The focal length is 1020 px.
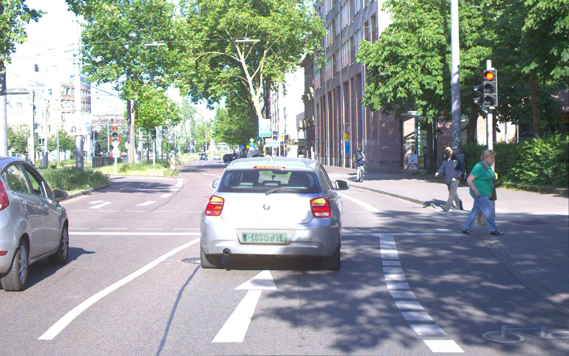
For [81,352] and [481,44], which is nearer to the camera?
[81,352]

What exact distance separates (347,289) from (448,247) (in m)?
5.19

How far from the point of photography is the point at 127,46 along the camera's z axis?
65677 millimetres

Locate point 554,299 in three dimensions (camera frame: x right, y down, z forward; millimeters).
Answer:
(2888, 1319, 10801)

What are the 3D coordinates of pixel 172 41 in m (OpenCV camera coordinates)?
(-7.29, -8.76, 67.44)

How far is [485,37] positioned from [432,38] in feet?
8.67

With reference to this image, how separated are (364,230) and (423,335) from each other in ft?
35.6

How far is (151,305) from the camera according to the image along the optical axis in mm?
10293

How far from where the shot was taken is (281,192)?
12.2 m

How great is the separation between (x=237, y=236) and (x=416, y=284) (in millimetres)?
2188

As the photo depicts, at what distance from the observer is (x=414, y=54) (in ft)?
142

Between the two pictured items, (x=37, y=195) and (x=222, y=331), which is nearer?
(x=222, y=331)

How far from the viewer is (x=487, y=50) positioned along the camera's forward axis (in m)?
43.5

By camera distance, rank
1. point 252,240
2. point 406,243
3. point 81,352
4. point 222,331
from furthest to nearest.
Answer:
point 406,243 > point 252,240 > point 222,331 > point 81,352

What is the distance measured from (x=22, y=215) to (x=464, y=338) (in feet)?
15.7

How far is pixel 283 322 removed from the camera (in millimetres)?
9291

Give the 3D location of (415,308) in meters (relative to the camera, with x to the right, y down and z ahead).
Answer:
(1.32, 1.33, 10.15)

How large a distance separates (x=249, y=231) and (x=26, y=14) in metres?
17.2

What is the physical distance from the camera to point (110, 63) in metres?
67.9

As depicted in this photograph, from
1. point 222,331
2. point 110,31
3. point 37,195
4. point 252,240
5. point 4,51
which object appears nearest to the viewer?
point 222,331

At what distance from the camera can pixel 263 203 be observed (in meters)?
12.2

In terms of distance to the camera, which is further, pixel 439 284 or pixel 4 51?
pixel 4 51

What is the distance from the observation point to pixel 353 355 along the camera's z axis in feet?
25.6
